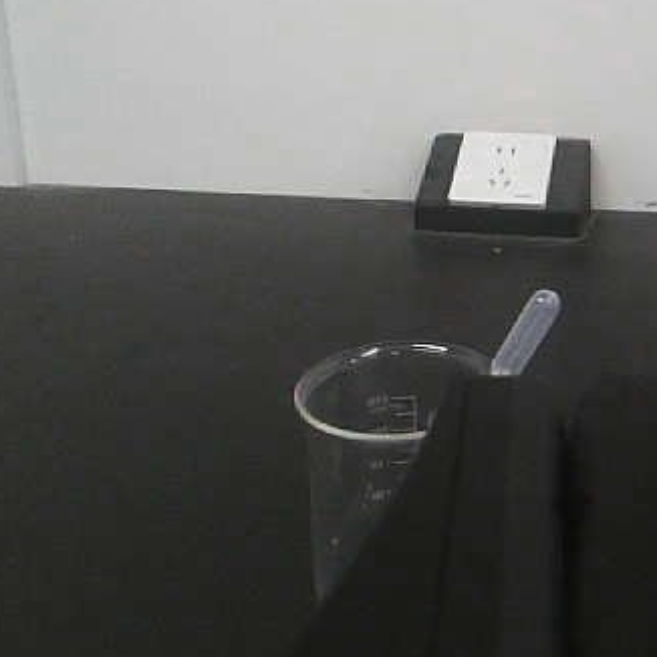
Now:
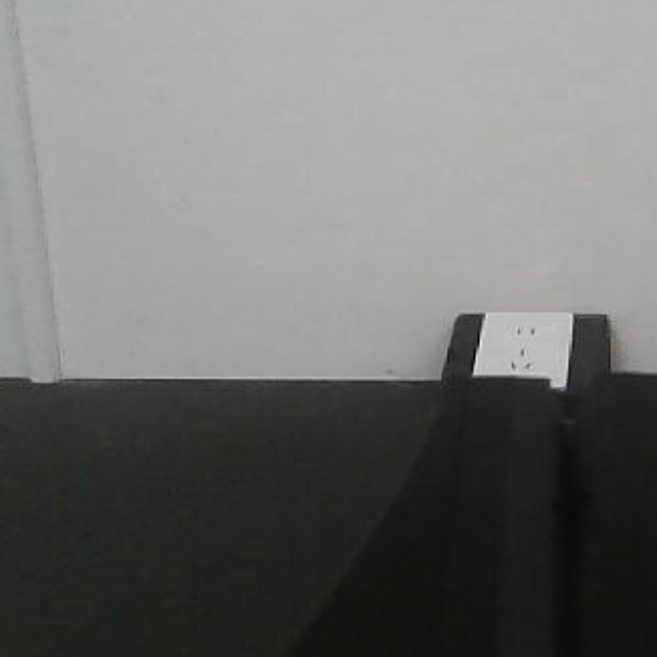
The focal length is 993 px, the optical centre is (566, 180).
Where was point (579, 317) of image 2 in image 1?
[561, 140]
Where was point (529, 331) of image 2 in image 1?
[509, 150]
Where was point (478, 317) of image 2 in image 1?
[457, 137]
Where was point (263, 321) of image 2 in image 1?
[235, 134]
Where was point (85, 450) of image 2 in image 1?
[49, 244]
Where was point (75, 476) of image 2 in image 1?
[38, 264]
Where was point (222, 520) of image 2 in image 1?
[189, 305]
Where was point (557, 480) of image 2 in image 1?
on the gripper
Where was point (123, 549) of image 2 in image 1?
[86, 324]
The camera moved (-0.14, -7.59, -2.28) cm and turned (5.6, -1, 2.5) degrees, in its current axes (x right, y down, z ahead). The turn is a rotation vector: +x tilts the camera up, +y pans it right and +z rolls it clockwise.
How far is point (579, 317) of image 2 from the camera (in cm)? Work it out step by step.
In image 1: (561, 140)
Lens distortion: small
With the camera's turn undone = (561, 140) rotated by (-5.6, 1, -2.5) degrees = (579, 237)
Disparity in y = 237 - 317 = -80 px
Pixels from centre = 237 - 180 = 57 px
Depth = (focal length × move down - pixels from centre × move ahead) / disparity = (993 × (-7.59) - 57 × (-2.28)) / (-80) = (-7536.87 - (-129.96)) / (-80) = -7406.91 / (-80) = 92.6 cm
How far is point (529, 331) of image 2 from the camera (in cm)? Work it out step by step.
In image 1: (509, 150)
Lens distortion: small
With the camera's turn undone = (509, 150) rotated by (-5.6, 1, -2.5) degrees = (527, 249)
Disparity in y = 249 - 331 = -82 px
Pixels from centre = 249 - 180 = 69 px
Depth = (focal length × move down - pixels from centre × move ahead) / disparity = (993 × (-7.59) - 69 × (-2.28)) / (-82) = (-7536.87 - (-157.32)) / (-82) = -7379.55 / (-82) = 90.0 cm
